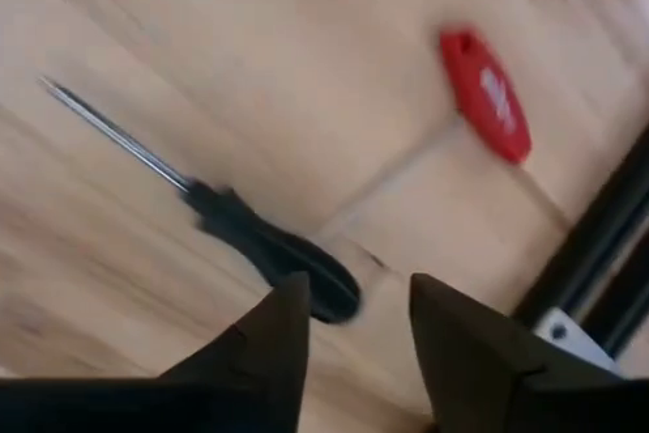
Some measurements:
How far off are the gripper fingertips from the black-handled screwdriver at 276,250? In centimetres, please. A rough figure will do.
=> 7 centimetres
